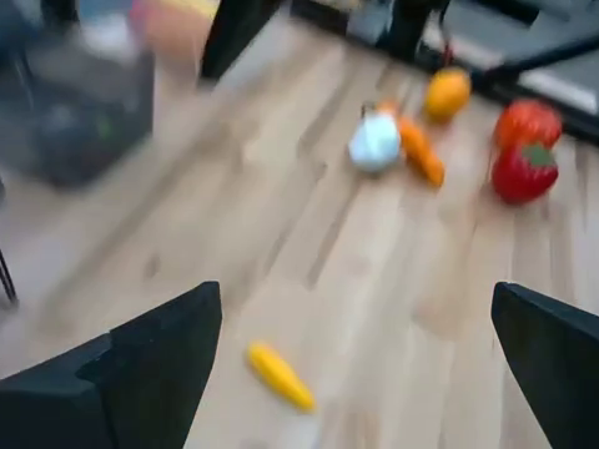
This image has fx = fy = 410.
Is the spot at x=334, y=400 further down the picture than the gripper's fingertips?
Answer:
Yes.
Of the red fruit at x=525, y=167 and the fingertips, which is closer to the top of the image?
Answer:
The red fruit at x=525, y=167 is nearer the top of the image than the fingertips.
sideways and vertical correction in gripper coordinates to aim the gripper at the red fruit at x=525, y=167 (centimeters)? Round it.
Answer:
You'd move 21 cm right and 3 cm down.
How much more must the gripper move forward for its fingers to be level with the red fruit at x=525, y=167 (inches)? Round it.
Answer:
14 in more.
